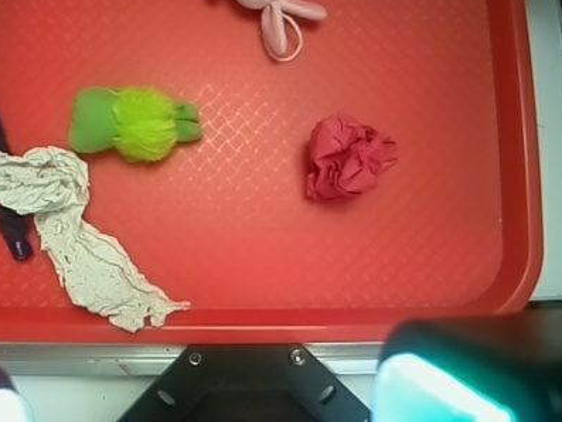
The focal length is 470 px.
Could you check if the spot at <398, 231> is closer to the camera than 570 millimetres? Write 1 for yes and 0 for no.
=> 1
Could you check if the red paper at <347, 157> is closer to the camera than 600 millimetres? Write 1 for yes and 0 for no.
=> 1
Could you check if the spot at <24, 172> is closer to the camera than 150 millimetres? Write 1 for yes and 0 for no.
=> 0
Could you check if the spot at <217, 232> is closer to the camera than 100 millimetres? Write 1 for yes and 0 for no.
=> 0
